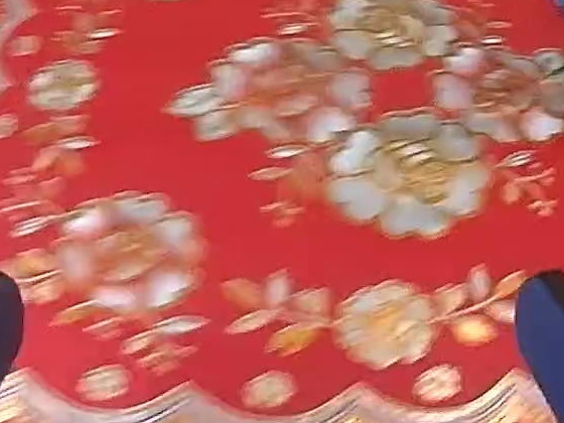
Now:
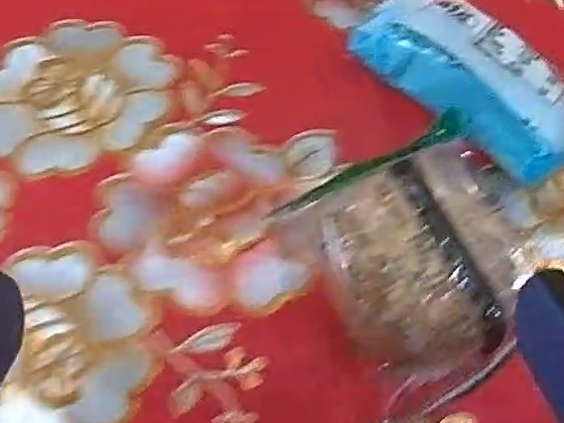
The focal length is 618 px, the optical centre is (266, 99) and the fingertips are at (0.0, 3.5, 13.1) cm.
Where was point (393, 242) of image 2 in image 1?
out of view
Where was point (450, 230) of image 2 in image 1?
out of view
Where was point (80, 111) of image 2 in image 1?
[401, 34]
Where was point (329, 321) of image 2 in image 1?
out of view
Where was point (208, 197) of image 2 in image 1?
[497, 82]
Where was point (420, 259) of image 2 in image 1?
out of view
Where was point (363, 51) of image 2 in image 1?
out of view
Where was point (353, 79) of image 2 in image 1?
[561, 19]
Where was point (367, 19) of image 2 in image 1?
out of view
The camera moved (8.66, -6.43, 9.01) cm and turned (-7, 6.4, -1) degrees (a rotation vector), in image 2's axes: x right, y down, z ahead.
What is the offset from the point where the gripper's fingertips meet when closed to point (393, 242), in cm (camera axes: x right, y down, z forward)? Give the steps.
Same point in image 1: out of view, so can't triangulate
Depth ≈ 14.4 cm
Right of the camera = (x - centre x) × depth / focal length = (393 - 266) × 14.4 / 618 = 3.0 cm
Down from the camera = (y - centre y) × depth / focal length = (242 - 99) × 14.4 / 618 = 3.3 cm
Offset = (right, down, depth) - fingertips = (3.0, 3.3, 14.4) - (0.0, 3.5, 13.1) = (3.0, -0.2, 1.3) cm
Would closing now pinch that exact spot? maybe
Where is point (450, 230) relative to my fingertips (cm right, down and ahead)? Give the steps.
Same point in image 1: out of view, so can't triangulate
Depth ≈ 14.5 cm
Right of the camera ≈ 4.5 cm
Down from the camera ≈ 3.2 cm
Offset = (right, down, depth) - fingertips = (4.5, 3.2, 14.5) - (0.0, 3.5, 13.1) = (4.5, -0.3, 1.4) cm
Would closing now pinch that exact spot? maybe
